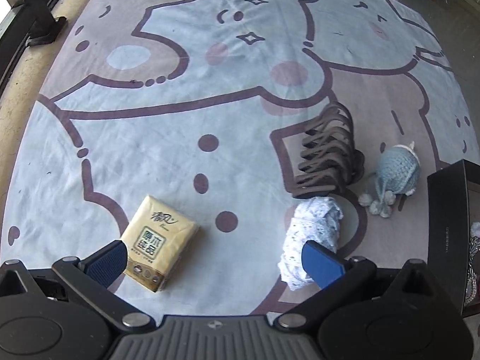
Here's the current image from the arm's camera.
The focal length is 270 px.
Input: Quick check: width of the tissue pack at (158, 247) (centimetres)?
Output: Probably around 5.4 cm.
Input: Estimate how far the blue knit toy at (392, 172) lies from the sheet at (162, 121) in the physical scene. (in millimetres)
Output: I'd say 250 mm.
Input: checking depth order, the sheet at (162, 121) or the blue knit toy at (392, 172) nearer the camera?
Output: Pretty sure it's the blue knit toy.
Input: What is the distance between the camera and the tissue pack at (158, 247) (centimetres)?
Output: I'd estimate 21.9 cm.
